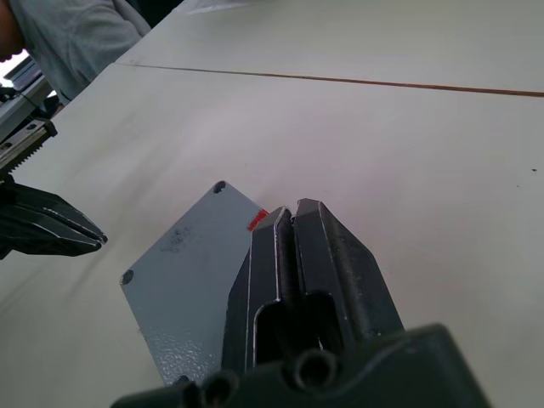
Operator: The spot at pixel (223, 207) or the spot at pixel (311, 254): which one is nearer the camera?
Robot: spot at pixel (311, 254)
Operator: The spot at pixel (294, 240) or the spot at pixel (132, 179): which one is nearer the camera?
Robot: spot at pixel (294, 240)
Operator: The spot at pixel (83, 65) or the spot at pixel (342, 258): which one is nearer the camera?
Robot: spot at pixel (342, 258)
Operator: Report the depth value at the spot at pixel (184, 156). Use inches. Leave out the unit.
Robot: 11.2
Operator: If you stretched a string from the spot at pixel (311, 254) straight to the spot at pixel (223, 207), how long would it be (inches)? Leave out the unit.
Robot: 3.2
